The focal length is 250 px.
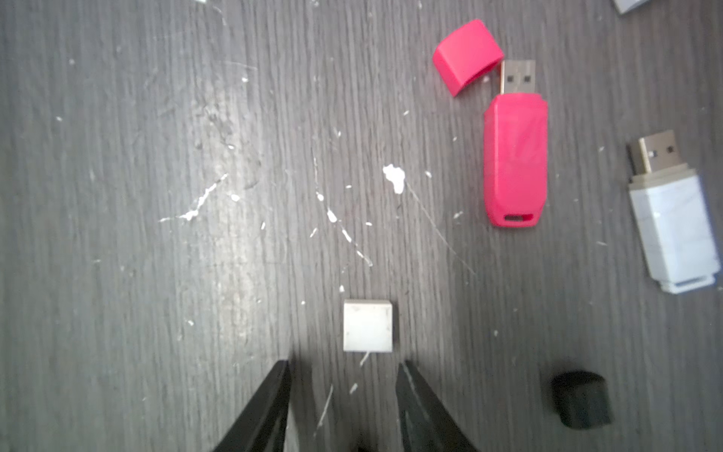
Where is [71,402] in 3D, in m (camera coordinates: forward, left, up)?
(0.101, 0.110, -0.065)

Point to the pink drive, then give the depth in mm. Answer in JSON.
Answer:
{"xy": [514, 164], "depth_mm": 87}

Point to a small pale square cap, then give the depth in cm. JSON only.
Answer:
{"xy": [368, 330], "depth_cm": 9.0}

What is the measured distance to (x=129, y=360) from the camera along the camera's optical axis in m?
0.100

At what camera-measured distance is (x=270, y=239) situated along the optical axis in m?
0.099

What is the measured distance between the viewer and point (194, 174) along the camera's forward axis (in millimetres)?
100

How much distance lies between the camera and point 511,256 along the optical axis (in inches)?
3.78

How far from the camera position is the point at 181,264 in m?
0.100

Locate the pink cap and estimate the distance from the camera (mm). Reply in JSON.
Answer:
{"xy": [467, 56], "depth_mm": 89}

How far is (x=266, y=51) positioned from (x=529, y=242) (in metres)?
0.123

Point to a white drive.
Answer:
(672, 235)

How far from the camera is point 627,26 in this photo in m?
0.095

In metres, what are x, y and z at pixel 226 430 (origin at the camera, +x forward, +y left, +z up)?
(0.098, 0.047, -0.073)

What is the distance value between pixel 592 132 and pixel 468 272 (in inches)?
2.69

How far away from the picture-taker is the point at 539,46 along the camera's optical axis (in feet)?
0.316

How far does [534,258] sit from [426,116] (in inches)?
2.55

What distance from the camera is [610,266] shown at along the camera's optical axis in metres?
0.095

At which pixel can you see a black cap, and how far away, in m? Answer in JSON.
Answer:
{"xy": [581, 399], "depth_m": 0.089}

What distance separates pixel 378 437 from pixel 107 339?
11.2 cm
